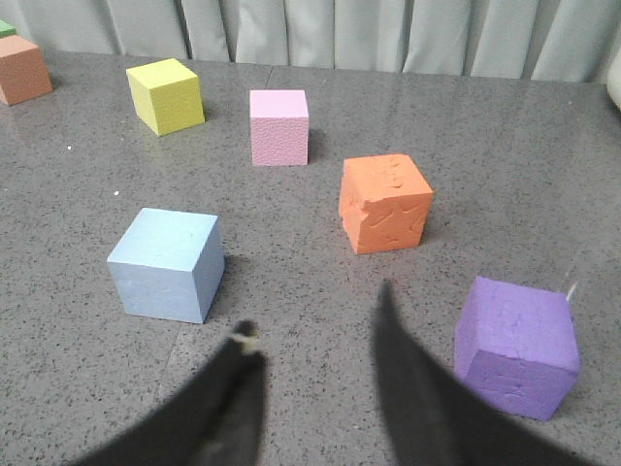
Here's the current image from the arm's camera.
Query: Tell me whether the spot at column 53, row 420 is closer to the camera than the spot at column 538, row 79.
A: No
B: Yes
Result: B
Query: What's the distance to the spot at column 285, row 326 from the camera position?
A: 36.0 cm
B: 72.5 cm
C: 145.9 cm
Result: A
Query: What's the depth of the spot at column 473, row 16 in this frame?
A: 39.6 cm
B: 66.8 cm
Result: B
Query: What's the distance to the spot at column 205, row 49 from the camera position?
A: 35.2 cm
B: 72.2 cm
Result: B
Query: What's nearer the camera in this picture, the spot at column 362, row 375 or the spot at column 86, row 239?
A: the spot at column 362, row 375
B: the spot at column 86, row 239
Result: A
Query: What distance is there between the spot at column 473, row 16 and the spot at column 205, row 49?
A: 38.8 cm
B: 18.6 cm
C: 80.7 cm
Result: A
